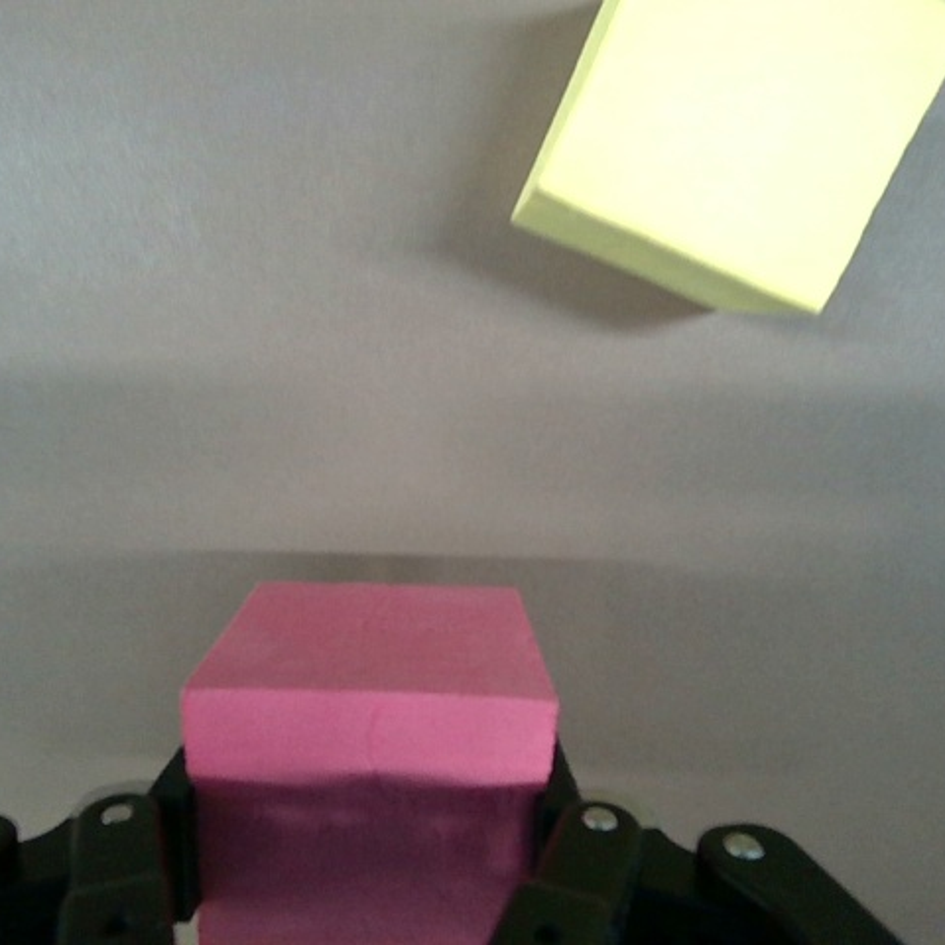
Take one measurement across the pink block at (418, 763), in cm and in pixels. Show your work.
Real span ≈ 6.0 cm
Opposite edges: (188, 763), (550, 763)
Span in the image = 550 − 188 = 362 px
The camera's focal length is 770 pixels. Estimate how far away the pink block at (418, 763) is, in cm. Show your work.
Depth = focal length × real span / span in the image = 770 × 6.0 / 362 = 12.8 cm
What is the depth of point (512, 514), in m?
0.224
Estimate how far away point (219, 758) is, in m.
0.124
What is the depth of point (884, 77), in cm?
14.3
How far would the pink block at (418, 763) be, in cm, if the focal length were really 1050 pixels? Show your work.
Depth = focal length × real span / span in the image = 1050 × 6.0 / 362 = 17.4 cm
